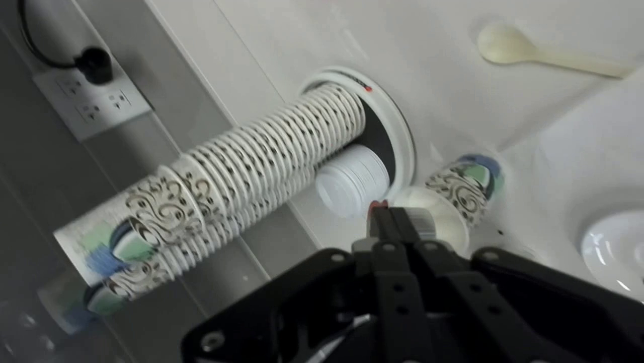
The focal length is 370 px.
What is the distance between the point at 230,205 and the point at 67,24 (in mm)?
584

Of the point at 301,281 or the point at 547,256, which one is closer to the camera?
the point at 301,281

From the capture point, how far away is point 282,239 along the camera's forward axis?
2.302 ft

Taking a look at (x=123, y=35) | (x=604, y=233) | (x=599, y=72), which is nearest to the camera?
(x=599, y=72)

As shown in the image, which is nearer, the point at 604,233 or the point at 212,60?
the point at 604,233

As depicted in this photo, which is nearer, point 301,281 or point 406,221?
point 301,281

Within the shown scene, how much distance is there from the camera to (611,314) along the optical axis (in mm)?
93

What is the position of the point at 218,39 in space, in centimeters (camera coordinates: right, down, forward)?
(-20.1, -27.3, 70.1)

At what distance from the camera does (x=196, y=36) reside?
2.461 ft

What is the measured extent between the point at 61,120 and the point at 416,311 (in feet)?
2.485

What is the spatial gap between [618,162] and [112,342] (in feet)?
2.185

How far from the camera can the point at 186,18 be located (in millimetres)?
744

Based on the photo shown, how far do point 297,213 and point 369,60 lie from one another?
0.365 metres

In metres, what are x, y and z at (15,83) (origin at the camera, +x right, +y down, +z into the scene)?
(-0.521, -0.168, 0.624)

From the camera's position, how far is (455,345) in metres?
0.086

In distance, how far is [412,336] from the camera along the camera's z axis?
79 millimetres

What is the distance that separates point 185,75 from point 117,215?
516mm

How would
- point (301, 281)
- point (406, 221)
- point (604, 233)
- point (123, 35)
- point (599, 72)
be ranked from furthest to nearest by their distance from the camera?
point (123, 35) → point (604, 233) → point (599, 72) → point (406, 221) → point (301, 281)

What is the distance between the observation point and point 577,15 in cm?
29.4

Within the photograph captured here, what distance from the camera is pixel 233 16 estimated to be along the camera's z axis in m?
0.649

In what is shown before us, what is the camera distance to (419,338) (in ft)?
0.255

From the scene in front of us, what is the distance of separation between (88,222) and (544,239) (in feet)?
1.580

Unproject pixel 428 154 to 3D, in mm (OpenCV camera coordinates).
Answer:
(136, -38, 480)
